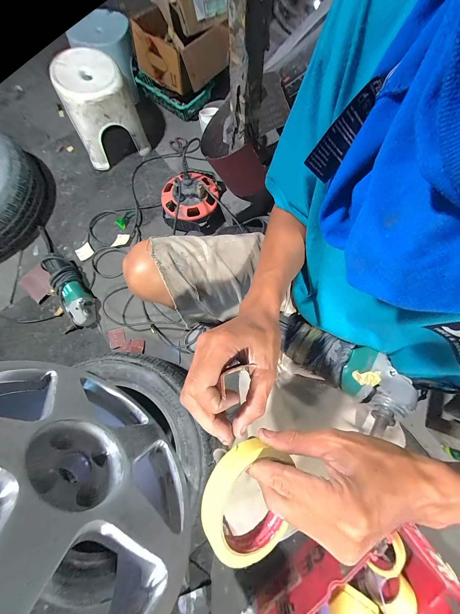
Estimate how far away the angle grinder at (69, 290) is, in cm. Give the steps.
Opposite edges: (50, 253), (93, 327)
Physical size ≈ 28.7 cm
Size in pixels = sqrt((93 - 50)^2 + (327 - 253)^2) = 86 px
Focal length ≈ 220 px
Depth = focal length * physical size / size in pixels = 220 * 28.7 / 86 = 73.4 cm
